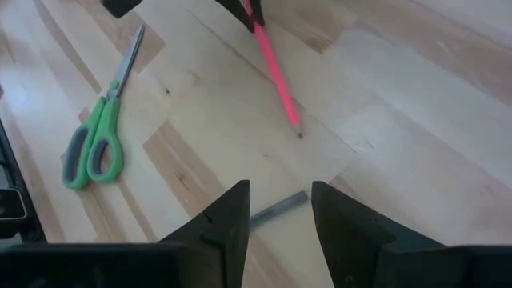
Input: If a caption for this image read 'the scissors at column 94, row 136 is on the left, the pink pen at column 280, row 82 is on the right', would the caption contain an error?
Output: No
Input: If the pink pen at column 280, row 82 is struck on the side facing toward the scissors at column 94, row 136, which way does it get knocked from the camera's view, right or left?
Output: Right
